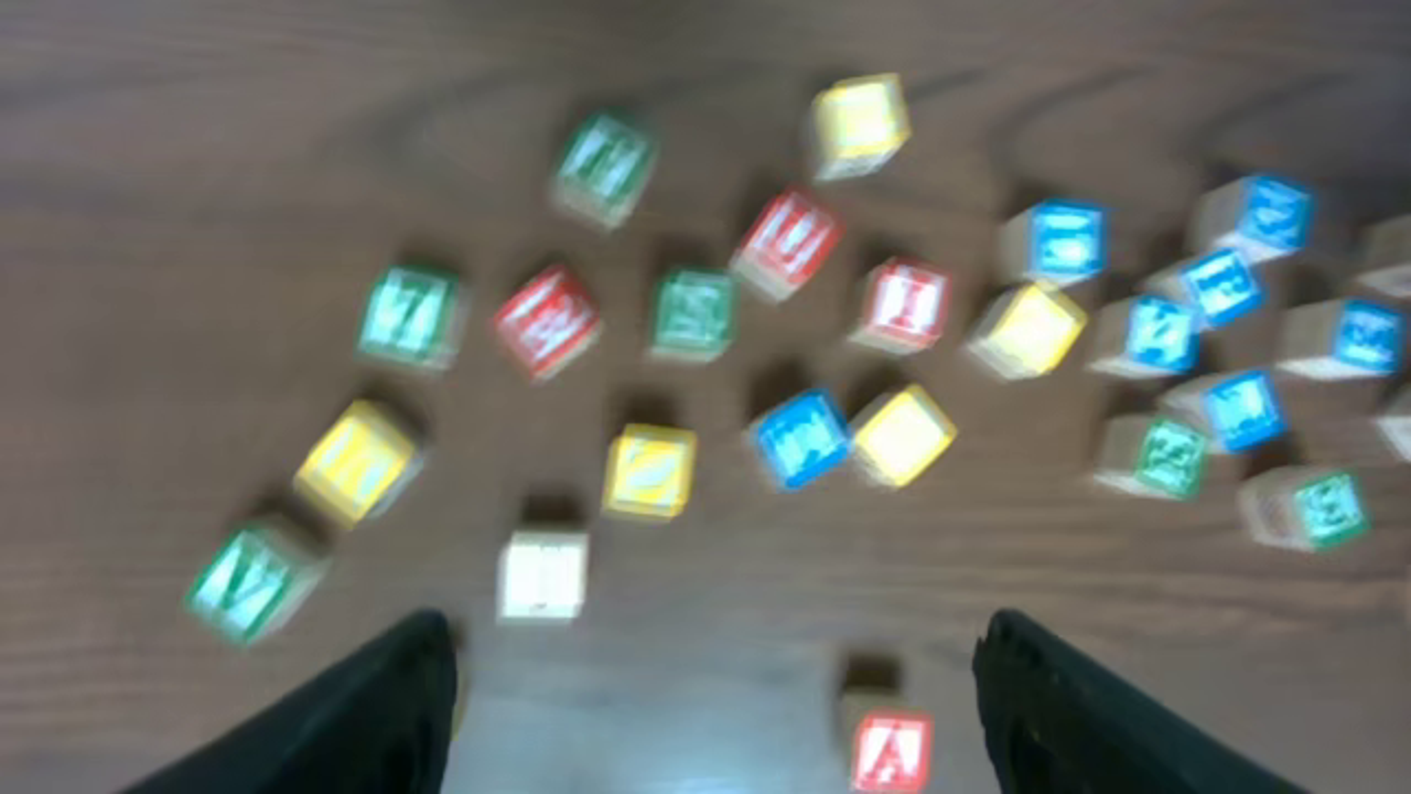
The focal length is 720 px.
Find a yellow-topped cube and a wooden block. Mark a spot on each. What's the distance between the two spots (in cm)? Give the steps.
Yellow-topped cube: pixel (905, 433), depth ≈ 30.4 cm
Wooden block: pixel (1251, 219), depth ≈ 32.9 cm
Gap across the image ≈ 19.5 cm
Depth gap = 32.9 - 30.4 = 2.5 cm
Distance = sqrt(gap across the image^2 + depth gap^2) = sqrt(19.5^2 + 2.5^2) = 19.7 cm
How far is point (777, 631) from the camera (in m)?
0.322
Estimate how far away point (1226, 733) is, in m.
0.345
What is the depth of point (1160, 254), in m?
0.357
